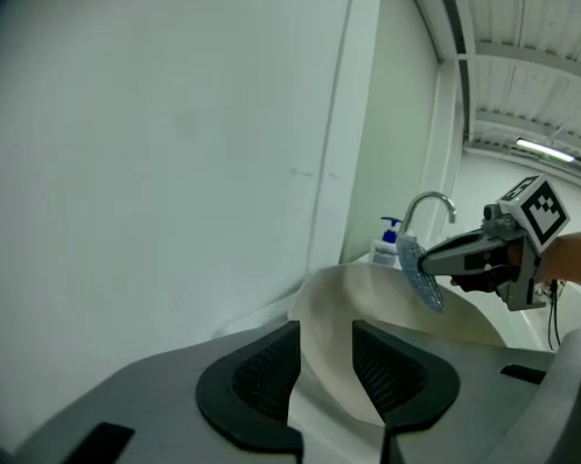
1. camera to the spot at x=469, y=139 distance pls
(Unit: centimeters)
I'd say 212.6 cm.
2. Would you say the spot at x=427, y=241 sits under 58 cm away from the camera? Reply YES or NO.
NO
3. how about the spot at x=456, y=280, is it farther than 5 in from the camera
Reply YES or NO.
YES
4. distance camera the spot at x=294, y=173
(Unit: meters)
Looks like 0.224 m.
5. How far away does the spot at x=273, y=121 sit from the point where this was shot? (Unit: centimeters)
18.3 cm from the camera.
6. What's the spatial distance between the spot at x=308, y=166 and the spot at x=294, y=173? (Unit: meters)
~0.026 m
